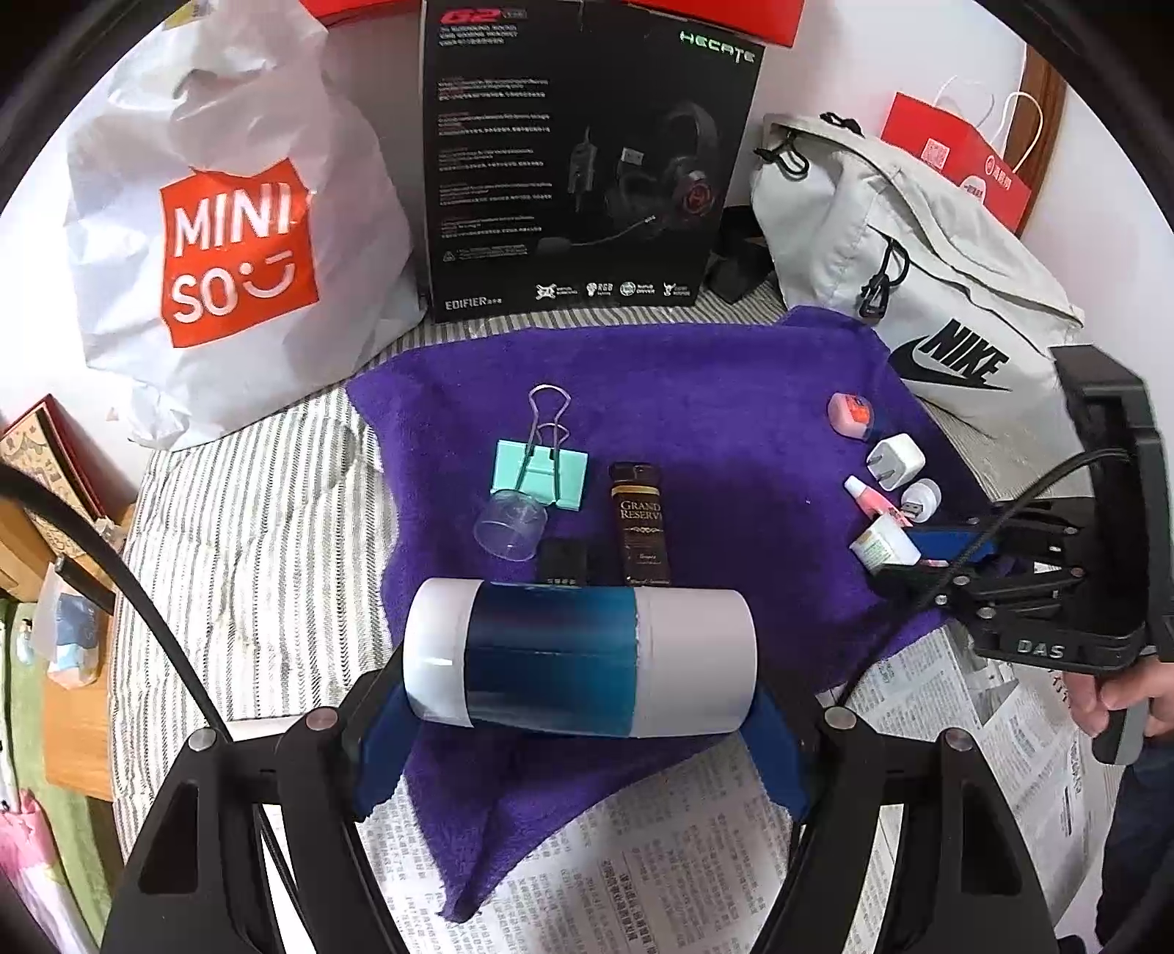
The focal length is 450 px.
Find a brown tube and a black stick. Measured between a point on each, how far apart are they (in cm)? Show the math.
Brown tube: at (643, 525), depth ≈ 19.6 cm
Black stick: at (562, 562), depth ≈ 18.2 cm
Offset across the image ≈ 3.8 cm
Depth offset = 19.6 - 18.2 = 1.4 cm
Total distance = √(offset across the image² + depth offset²) = √(3.8² + 1.4²) = 4.0 cm
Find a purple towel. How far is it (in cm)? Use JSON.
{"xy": [734, 412], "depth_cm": 25.9}
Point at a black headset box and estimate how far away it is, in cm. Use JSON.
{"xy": [580, 162], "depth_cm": 21.6}
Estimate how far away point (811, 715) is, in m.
0.073
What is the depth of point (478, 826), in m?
0.102
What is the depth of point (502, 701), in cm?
8.4
